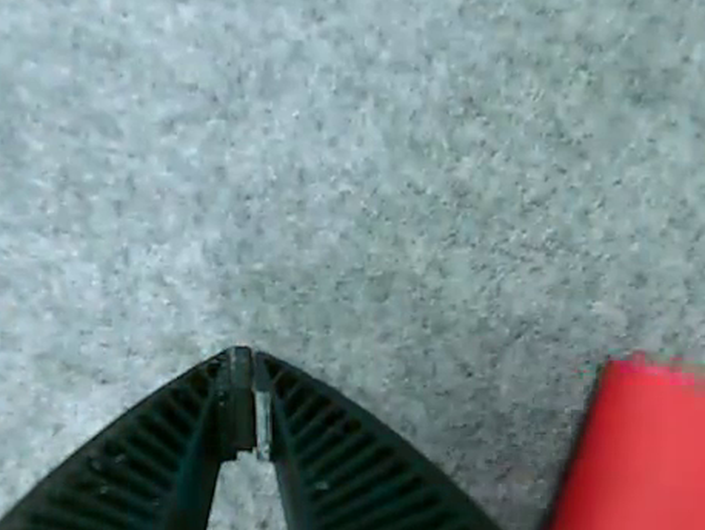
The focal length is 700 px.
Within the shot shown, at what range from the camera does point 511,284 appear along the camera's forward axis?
134mm

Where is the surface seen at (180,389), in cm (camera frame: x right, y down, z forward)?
(-2.8, 2.0, 11.1)

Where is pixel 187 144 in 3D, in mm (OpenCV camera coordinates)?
(-28, -21, 118)

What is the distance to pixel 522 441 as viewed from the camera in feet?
0.465

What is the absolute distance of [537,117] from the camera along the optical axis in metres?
0.127

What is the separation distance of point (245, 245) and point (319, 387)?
2.9cm

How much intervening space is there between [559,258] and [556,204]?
0.033 ft

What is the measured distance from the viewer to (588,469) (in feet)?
0.460

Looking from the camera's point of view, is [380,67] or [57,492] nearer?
[57,492]

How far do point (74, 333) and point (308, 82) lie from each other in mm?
60

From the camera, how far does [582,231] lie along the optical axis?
0.438 feet

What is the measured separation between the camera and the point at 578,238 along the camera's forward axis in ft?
0.438

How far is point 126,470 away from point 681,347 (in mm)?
106

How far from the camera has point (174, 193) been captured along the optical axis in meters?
0.119

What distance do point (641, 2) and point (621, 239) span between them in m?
0.041

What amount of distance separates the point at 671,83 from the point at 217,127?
0.079 meters

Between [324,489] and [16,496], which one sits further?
[16,496]

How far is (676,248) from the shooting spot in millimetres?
137

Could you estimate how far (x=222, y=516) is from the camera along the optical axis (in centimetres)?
12.9

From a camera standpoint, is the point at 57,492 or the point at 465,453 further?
the point at 465,453

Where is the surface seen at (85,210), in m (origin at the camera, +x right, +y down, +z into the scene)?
(-0.046, -0.009, 0.117)
